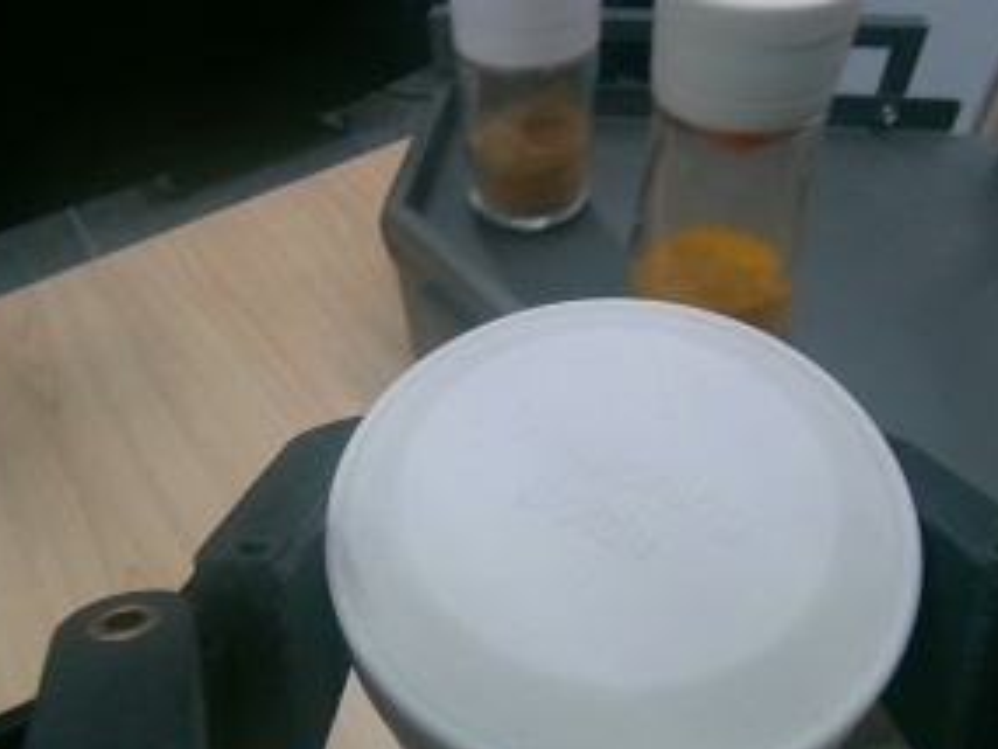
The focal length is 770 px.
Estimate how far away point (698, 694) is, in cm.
6.7
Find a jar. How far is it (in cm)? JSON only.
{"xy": [523, 43], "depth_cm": 31.7}
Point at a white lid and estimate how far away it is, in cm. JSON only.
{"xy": [779, 78], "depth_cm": 22.2}
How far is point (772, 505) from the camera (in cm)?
7.9
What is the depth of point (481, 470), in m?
0.083
